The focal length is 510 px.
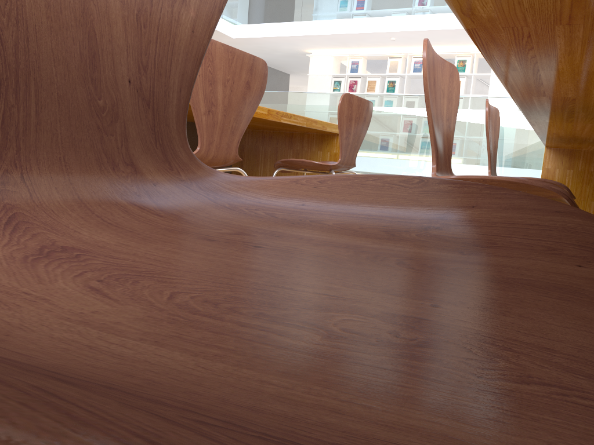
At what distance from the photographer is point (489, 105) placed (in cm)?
211

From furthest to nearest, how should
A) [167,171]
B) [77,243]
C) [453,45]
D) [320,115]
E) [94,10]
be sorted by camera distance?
[453,45], [320,115], [167,171], [94,10], [77,243]

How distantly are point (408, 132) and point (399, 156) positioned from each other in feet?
0.45

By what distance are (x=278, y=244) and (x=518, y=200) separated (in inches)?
6.9

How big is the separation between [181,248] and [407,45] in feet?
28.8

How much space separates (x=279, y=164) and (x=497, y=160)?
46.9 inches

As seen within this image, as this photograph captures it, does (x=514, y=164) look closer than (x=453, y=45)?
Yes

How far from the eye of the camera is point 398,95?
2864mm

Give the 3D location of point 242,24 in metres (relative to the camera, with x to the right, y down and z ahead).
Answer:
(-0.93, -3.40, 8.80)

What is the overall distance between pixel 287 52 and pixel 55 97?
9.85 meters

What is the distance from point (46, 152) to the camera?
0.26m

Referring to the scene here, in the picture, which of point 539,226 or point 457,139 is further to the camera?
point 457,139

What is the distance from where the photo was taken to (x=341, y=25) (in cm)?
787

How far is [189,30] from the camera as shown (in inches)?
14.1

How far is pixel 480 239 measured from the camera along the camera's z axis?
0.95 feet

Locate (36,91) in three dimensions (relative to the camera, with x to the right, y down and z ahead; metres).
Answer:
(-0.13, -0.07, 0.26)

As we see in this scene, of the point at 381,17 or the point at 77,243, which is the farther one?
the point at 381,17

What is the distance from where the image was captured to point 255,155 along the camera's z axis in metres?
3.15

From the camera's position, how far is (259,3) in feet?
28.3

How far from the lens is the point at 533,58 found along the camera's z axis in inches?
25.5

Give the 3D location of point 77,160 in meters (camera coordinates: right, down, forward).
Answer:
(-0.12, -0.03, 0.27)

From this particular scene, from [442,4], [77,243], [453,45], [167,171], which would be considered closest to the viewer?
[77,243]

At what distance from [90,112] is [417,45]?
342 inches
